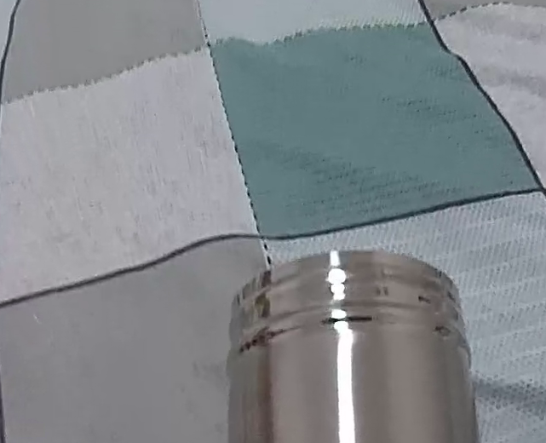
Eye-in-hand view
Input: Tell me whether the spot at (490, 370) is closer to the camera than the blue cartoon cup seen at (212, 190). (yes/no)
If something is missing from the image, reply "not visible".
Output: not visible
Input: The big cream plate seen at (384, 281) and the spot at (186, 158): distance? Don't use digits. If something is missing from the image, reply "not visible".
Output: not visible
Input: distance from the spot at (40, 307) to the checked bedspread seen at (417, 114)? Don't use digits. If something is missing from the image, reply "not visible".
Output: fifteen centimetres
